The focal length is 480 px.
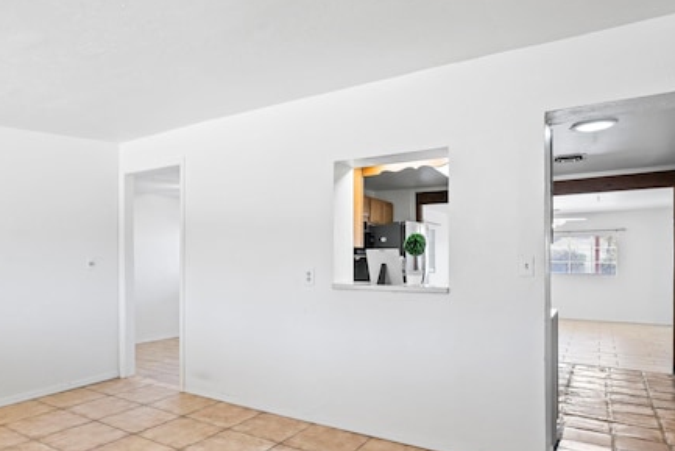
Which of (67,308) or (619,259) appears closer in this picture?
(67,308)

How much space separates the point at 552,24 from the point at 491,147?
70 cm

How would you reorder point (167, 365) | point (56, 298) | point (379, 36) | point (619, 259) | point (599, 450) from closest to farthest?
point (379, 36) → point (599, 450) → point (56, 298) → point (167, 365) → point (619, 259)

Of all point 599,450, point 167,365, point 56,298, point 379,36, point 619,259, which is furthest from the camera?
point 619,259

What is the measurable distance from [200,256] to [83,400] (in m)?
1.65

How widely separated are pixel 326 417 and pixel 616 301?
30.3 ft

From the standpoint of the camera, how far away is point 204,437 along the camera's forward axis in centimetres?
319

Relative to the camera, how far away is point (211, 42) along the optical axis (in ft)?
8.58

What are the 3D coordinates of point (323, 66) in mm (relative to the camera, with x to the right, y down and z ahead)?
(-103, -995, 3065)

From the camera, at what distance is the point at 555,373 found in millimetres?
3658

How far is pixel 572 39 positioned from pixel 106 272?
4.35 meters

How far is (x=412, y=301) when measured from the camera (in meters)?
3.24

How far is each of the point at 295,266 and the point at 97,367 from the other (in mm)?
2508

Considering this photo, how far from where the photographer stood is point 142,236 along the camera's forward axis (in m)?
6.78

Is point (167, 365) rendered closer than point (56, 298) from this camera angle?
No

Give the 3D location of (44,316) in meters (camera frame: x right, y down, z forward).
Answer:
(-2.75, 0.84, 4.12)

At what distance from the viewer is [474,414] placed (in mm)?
3004

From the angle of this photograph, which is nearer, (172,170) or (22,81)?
(22,81)

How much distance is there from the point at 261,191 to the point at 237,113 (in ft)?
2.32

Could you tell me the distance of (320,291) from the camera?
3.61 m

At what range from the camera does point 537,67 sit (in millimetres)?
2938

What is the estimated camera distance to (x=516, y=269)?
9.67 feet

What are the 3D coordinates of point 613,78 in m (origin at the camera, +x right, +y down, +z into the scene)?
(1.43, -0.77, 2.76)
